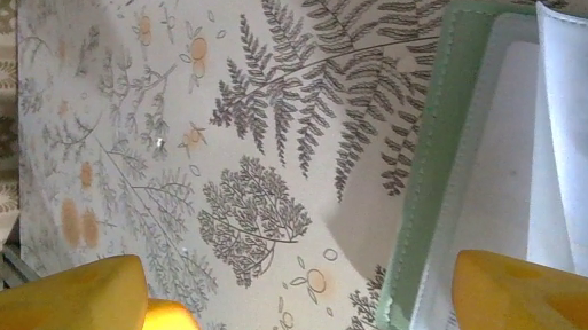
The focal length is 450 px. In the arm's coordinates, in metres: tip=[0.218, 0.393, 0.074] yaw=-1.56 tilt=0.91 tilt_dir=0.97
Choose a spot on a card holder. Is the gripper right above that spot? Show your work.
Card holder: pixel (437, 175)
Going straight down, the gripper lands at: (438, 228)
Error right in the image ≈ 0.001 m
Error up in the image ≈ 0.015 m
Image right, in the arm's axes = (cos(yaw), sin(yaw)) = (cos(-1.56), sin(-1.56)) = (0.011, -1.000)
Image up, in the arm's axes = (-sin(yaw), cos(yaw)) = (1.000, 0.011)
Move = error right × image right + error up × image up = 0.001 × (0.011, -1.000) + 0.015 × (1.000, 0.011) = (0.015, -0.001) m
Goal = tip + move = (0.218, 0.393) + (0.015, -0.001) = (0.233, 0.392) m
Distance to move = √(0.015² + (-0.001)²) = 0.015 m
Lined up (within 0.02 m)? 0.015 < 0.02, so yes
